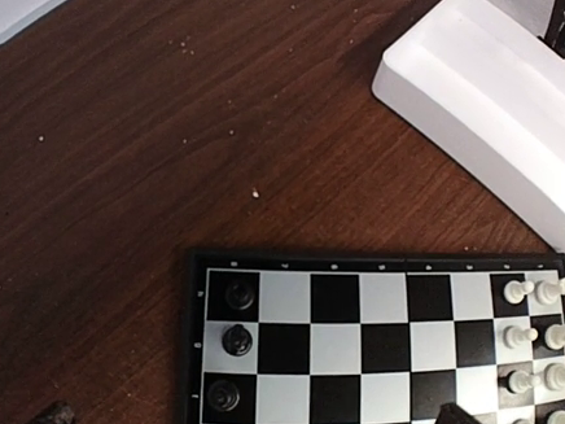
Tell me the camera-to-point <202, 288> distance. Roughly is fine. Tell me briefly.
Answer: The depth is 26 centimetres.
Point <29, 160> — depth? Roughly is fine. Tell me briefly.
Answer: About 30 centimetres from the camera.
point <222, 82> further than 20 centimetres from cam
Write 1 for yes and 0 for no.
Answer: 1
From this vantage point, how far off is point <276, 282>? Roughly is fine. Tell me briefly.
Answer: It's about 27 centimetres away.
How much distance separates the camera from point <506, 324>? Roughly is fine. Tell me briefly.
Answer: I'd say 27 centimetres.
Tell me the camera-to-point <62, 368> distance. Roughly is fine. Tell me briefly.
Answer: Estimated at 25 centimetres.
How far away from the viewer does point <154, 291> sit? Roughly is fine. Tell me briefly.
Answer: Roughly 28 centimetres.
